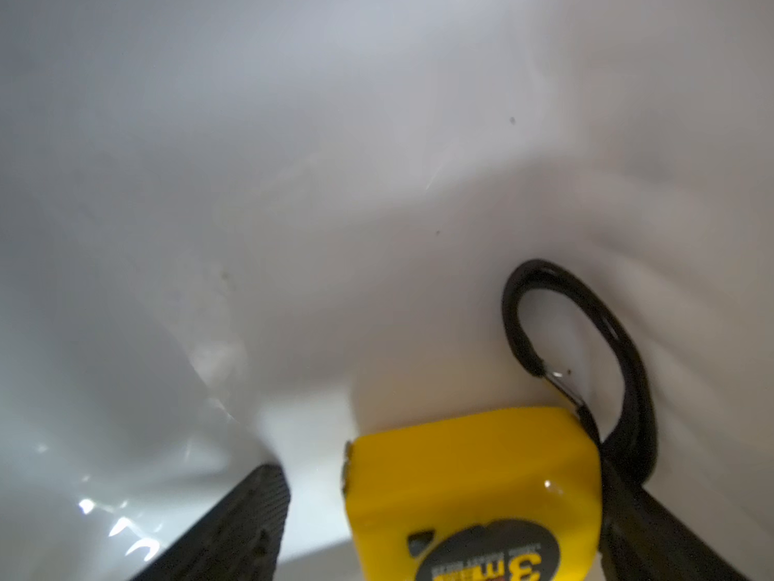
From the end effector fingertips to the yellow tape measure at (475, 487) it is 23 mm.
